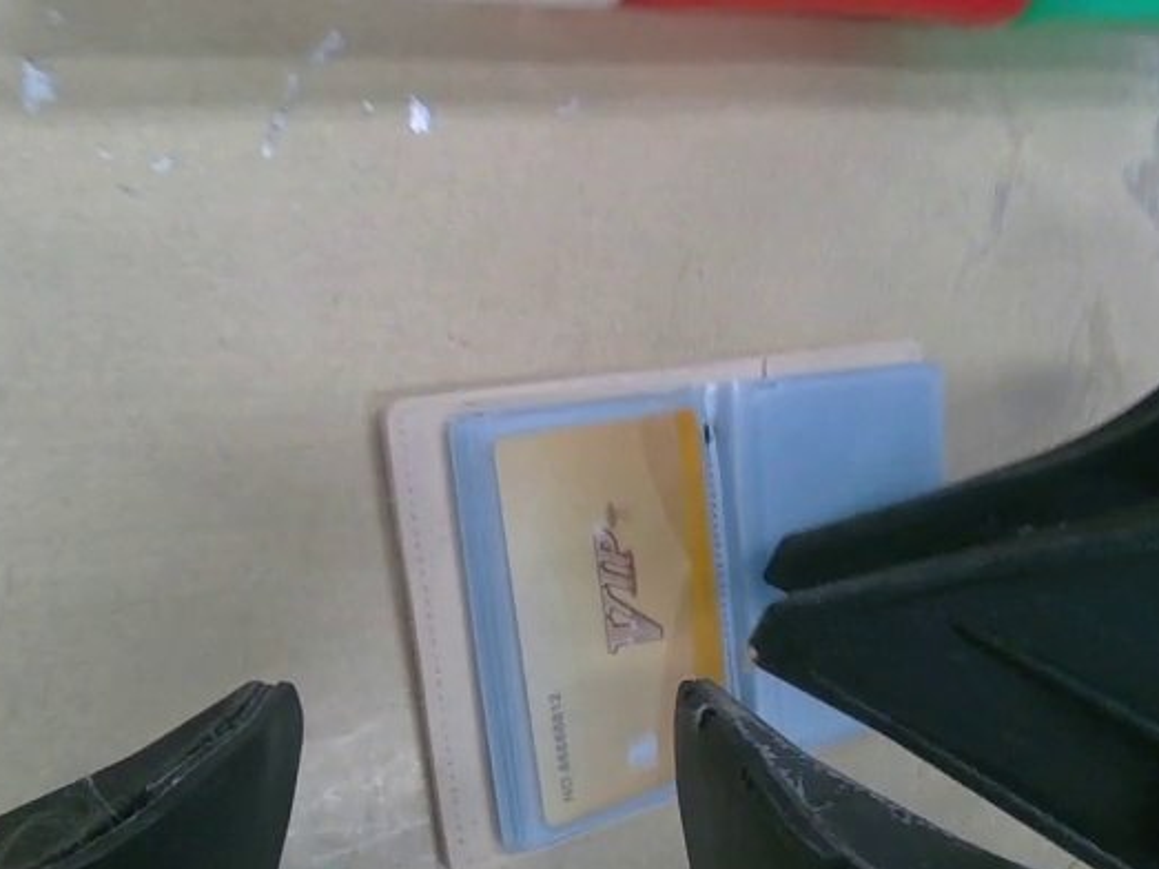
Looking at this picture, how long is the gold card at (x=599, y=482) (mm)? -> 85 mm.
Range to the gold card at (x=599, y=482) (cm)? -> 20.9 cm.
